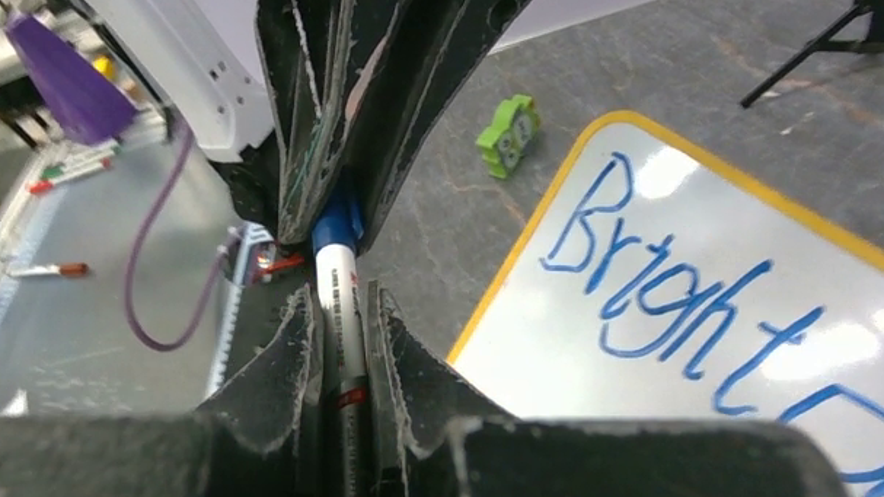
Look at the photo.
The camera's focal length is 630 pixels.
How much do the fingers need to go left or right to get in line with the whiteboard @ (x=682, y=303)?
From here, 14.1cm right.
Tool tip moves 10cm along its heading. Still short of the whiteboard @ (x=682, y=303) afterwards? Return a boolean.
false
